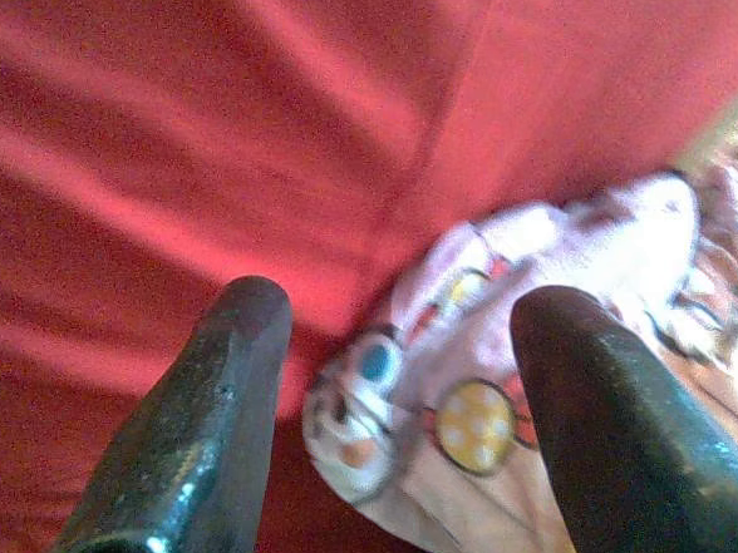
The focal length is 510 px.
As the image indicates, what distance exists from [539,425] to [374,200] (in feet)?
0.70

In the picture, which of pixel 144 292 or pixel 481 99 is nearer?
pixel 144 292

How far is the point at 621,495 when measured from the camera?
63mm

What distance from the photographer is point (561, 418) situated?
0.08 meters

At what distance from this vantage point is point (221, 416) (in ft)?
0.20

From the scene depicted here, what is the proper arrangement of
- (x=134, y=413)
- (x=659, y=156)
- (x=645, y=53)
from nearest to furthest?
(x=134, y=413)
(x=645, y=53)
(x=659, y=156)

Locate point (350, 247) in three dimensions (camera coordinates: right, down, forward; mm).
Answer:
(-12, -18, 321)

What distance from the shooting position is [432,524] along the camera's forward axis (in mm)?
377

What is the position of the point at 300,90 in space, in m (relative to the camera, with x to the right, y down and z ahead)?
(-0.027, -0.072, 0.193)

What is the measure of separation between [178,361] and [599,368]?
5.9cm

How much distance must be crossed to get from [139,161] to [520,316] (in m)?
0.14

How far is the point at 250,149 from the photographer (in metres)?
0.20

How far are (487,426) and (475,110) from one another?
21.7 cm

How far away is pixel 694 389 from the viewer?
34.8cm

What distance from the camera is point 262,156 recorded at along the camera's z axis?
0.21 m

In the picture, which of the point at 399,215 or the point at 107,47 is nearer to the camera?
the point at 107,47

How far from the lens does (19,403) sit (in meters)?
0.22

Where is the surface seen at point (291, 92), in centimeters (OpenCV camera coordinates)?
(-3.0, -7.0, 19.1)

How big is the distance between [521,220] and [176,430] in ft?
1.57

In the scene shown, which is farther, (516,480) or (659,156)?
(659,156)

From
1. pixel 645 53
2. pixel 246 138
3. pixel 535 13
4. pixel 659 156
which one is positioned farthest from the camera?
pixel 659 156

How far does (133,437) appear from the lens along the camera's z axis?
0.196 ft

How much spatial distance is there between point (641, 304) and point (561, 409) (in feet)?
1.29
